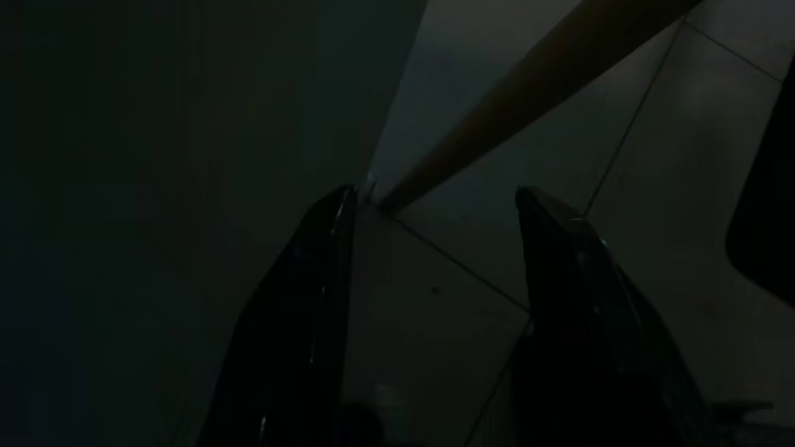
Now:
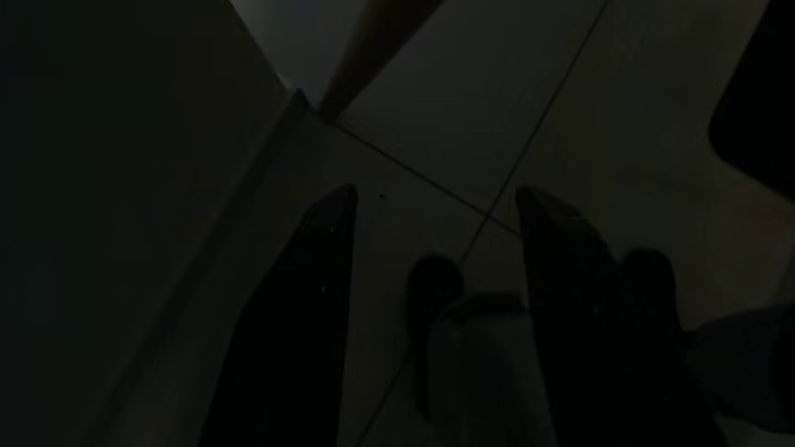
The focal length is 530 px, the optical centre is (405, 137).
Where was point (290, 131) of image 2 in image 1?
[353, 222]
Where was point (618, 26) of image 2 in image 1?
[638, 149]
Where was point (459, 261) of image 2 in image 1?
[505, 357]
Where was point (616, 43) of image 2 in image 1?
[638, 163]
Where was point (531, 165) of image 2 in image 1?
hidden
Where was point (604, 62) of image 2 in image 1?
[628, 179]
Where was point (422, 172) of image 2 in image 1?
[472, 269]
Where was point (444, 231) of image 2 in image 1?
[492, 326]
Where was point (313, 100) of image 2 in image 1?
[376, 195]
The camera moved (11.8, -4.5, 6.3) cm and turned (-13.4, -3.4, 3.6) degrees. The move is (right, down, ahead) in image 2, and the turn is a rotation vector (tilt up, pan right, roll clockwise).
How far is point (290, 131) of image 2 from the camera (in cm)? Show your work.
Match in image 1: (353, 222)
Lens distortion: small
Without the rotation = (353, 222) rotated by (13.4, 3.4, -3.6) degrees = (387, 99)
Shift in x = 387 - 290 = 97 px
Pixels from centre = 387 - 405 = -18 px
Depth = (focal length * move right - pixels from centre * move ahead) / shift = (530 * 11.8 - (-18) * 6.3) / 97 = (6254 - (-113.4)) / 97 = 6367.4 / 97 = 65.6 cm
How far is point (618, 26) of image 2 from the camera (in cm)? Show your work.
Match in image 1: (638, 149)
Lens distortion: small
Without the rotation = (638, 149) rotated by (13.4, 3.4, -3.6) degrees = (680, 5)
Shift in x = 680 - 618 = 62 px
Pixels from centre = 680 - 405 = 275 px
Depth = (focal length * move right - pixels from centre * move ahead) / shift = (530 * 11.8 - 275 * 6.3) / 62 = (6254 - 1732.5) / 62 = 4521.5 / 62 = 72.9 cm
